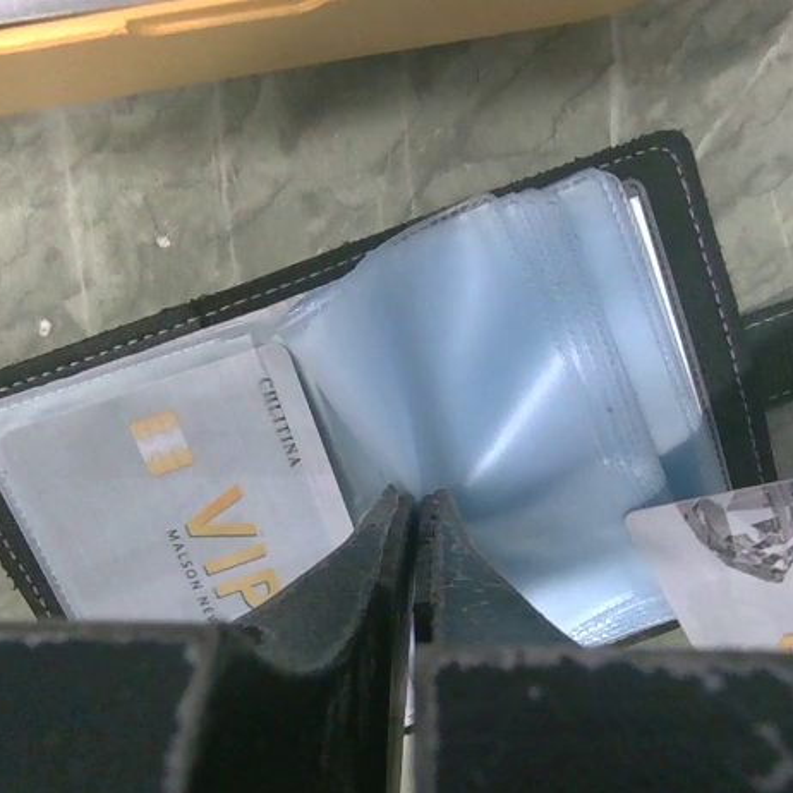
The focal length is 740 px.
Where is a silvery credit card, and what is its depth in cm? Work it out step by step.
Pixel: (167, 481)
Opposite edges: (32, 545), (319, 440)
Size in the image = sqrt((319 - 32)**2 + (545 - 440)**2) = 306 px
Real size ~ 6.4 cm
Depth = focal length * real size / size in the image = 740 * 6.4 / 306 = 15.5 cm
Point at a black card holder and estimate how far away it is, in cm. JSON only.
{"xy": [778, 356], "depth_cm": 15.7}
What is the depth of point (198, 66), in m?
0.12
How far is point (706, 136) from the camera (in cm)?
14.7
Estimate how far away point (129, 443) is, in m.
0.15
